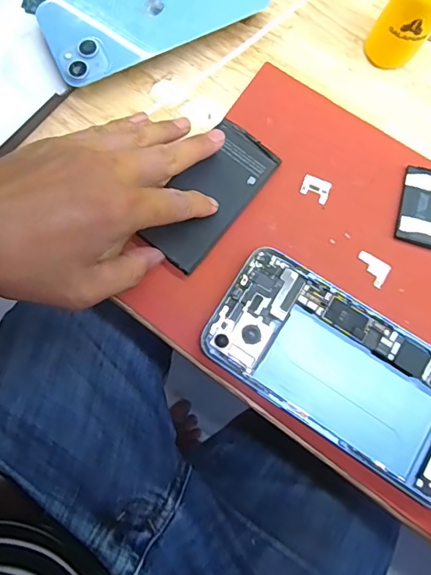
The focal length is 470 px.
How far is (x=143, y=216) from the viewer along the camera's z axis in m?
0.230

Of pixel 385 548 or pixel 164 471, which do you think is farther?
pixel 385 548

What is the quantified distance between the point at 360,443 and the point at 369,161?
0.173 meters

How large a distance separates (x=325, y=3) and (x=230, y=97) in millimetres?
106

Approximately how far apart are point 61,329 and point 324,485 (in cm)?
29.3

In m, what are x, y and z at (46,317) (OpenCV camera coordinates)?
(-0.173, 0.029, 0.476)

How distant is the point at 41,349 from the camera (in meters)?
0.463

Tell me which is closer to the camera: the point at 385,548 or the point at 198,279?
the point at 198,279

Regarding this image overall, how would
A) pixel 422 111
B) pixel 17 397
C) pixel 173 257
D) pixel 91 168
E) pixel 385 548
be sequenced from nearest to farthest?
pixel 91 168 < pixel 173 257 < pixel 422 111 < pixel 17 397 < pixel 385 548

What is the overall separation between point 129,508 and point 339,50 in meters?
0.413

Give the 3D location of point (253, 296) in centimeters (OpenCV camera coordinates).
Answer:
(2.2, 0.4, 29.7)

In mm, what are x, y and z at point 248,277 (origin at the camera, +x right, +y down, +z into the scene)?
(19, -8, 297)

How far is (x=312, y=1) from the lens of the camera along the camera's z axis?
1.121 feet

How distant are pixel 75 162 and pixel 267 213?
0.447ft

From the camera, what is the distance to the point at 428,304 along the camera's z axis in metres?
0.312

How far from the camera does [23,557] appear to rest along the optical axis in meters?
0.358

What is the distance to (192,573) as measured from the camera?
0.440m

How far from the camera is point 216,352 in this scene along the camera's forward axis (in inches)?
11.41

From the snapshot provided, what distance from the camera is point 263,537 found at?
1.525ft

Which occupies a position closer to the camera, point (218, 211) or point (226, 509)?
point (218, 211)

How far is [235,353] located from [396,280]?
0.111m

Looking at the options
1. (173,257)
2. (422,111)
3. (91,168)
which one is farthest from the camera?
(422,111)

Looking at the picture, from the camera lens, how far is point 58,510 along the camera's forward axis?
1.358 feet
